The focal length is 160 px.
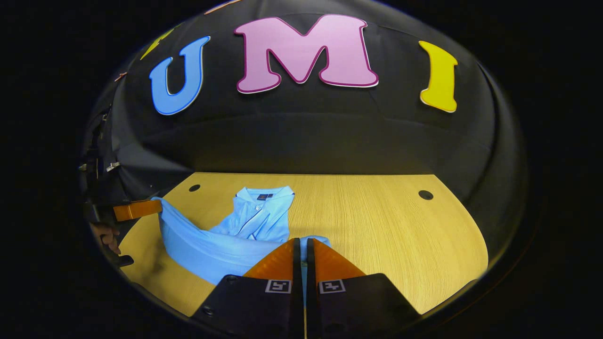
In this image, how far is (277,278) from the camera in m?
0.068

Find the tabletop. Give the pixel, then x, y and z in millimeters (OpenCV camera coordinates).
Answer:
(386, 221), at (191, 123, 286)

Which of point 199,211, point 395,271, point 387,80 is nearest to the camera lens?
point 395,271

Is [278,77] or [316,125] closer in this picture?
[278,77]

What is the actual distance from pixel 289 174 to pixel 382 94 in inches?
16.11

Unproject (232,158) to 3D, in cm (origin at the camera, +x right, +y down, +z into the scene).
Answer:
(-24.9, -6.1, 49.8)

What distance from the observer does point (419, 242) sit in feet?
0.674

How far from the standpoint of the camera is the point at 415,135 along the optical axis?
34.3cm

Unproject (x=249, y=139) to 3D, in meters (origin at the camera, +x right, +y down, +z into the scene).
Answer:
(-0.162, -0.119, 0.434)

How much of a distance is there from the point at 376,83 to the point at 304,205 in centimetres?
40.2

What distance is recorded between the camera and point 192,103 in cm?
34.0

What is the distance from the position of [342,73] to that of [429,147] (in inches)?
14.49

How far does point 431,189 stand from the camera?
0.348 meters

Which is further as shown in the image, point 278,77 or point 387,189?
point 387,189

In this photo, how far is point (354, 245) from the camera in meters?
0.246

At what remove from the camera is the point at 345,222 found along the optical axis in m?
0.306

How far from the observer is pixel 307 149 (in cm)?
44.0

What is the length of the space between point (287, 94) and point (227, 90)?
0.176 m
